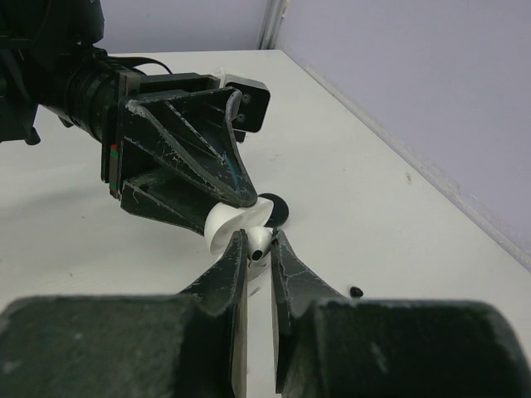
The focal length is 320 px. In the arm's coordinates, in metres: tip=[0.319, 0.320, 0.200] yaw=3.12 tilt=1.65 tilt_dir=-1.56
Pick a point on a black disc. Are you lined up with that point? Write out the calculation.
Black disc: at (280, 211)
Where the gripper would land, going straight down: (261, 236)
Error right in the picture ≈ 0.071 m
Error up in the picture ≈ 0.181 m
Picture right, in the arm's axes = (cos(yaw), sin(yaw)) = (cos(3.12), sin(3.12)) = (-1.000, 0.022)
Picture up, in the arm's axes = (-sin(yaw), cos(yaw)) = (-0.022, -1.000)
Move = error right * picture right + error up * picture up = 0.071 * (-1.000, 0.022) + 0.181 * (-0.022, -1.000) = (-0.075, -0.179) m
New position = tip + move = (0.319, 0.320) + (-0.075, -0.179) = (0.244, 0.141) m
Length of the move = sqrt((-0.075)^2 + (-0.179)^2) = 0.194 m
Lined up (within 0.02 m)? 0.194 >= 0.02, so no
